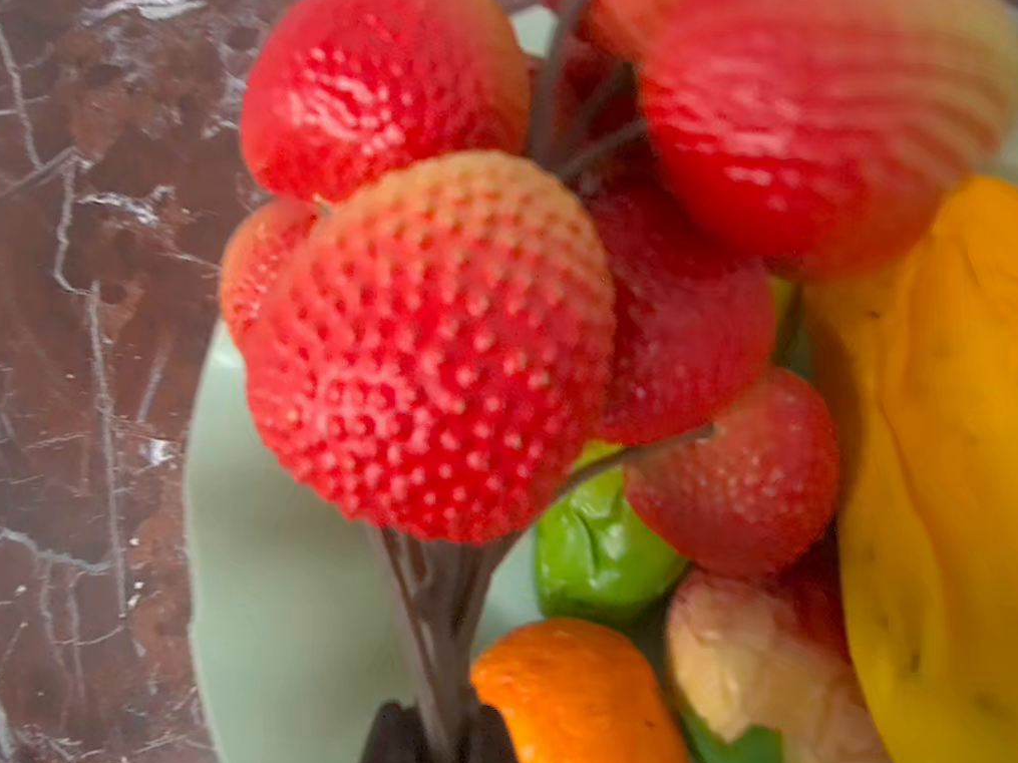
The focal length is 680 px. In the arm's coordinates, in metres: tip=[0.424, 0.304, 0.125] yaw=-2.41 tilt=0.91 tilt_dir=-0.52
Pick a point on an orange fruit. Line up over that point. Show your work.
Orange fruit: at (565, 675)
Spot straight below the gripper: (517, 703)
Offset right in the image ≈ 0.009 m
Offset up in the image ≈ 0.005 m
Image right, in the arm's axes = (cos(yaw), sin(yaw)) = (cos(-2.41), sin(-2.41)) = (-0.744, -0.668)
Image up, in the arm's axes = (-sin(yaw), cos(yaw)) = (0.668, -0.744)
Move = offset right × image right + offset up × image up = 0.009 × (-0.744, -0.668) + 0.005 × (0.668, -0.744) = (-0.003, -0.010) m
Target = tip + move = (0.424, 0.304) + (-0.003, -0.010) = (0.421, 0.294) m
Length of the move = √((-0.003)² + (-0.010)²) = 0.010 m
Lined up before moving (within 0.02 m)? 0.010 < 0.02, so yes
